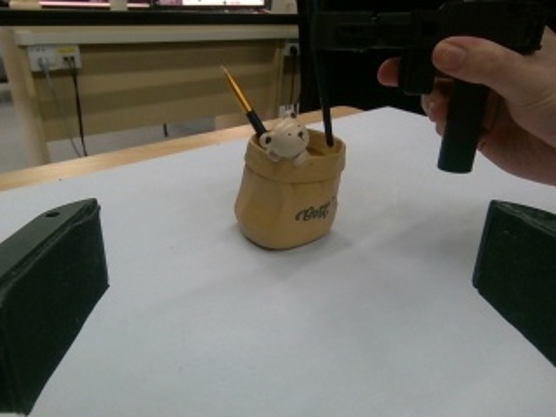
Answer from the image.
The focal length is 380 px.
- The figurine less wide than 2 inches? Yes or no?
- yes
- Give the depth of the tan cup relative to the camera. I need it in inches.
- approx. 11 inches
